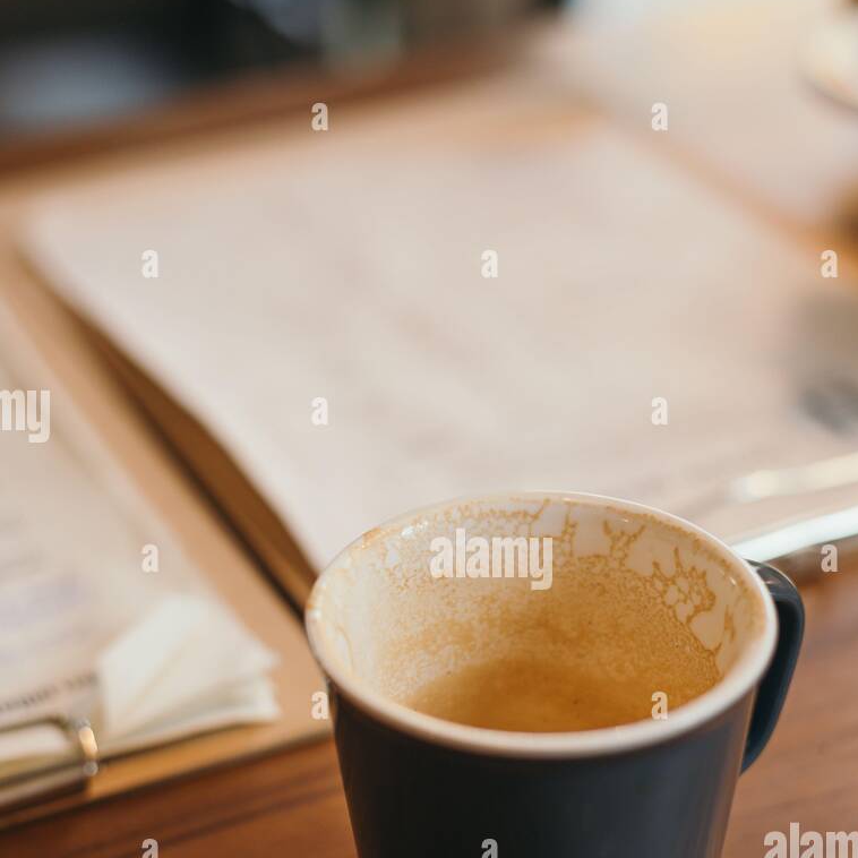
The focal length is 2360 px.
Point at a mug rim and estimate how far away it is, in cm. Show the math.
Location: (582, 738)
Edges: (314, 653), (771, 653)
Span in the image = 771 - 314 = 457 px
True span ≈ 8.0 cm
Depth = focal length * true span / span in the image = 2360 * 8.0 / 457 = 41.3 cm
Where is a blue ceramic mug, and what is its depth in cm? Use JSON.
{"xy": [543, 818], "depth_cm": 41.8}
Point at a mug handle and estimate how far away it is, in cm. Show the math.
Location: (778, 660)
Edges: (744, 770), (787, 576)
Span in the image = sqrt((787 - 744)^2 + (770 - 576)^2) = 199 px
True span ≈ 3.8 cm
Depth = focal length * true span / span in the image = 2360 * 3.8 / 199 = 45.1 cm
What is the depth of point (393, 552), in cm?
45.9
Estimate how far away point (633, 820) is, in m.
0.42
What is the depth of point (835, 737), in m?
0.55
